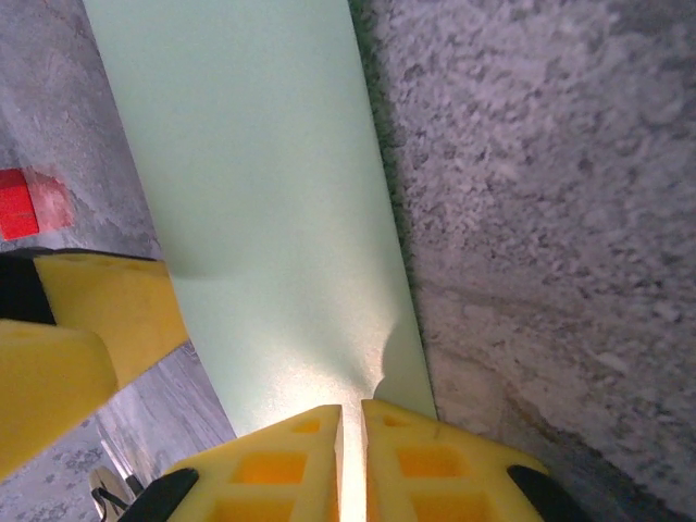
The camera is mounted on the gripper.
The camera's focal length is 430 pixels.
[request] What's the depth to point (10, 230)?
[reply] Point (10, 230) sits about 40.2 cm away.
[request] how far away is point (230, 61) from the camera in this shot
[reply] 8.9 cm from the camera.
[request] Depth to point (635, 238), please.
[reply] It's about 4.6 cm away.
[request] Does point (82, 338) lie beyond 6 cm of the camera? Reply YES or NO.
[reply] YES
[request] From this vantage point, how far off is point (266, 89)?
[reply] 8.3 cm from the camera.
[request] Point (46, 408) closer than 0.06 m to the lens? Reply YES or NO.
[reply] NO
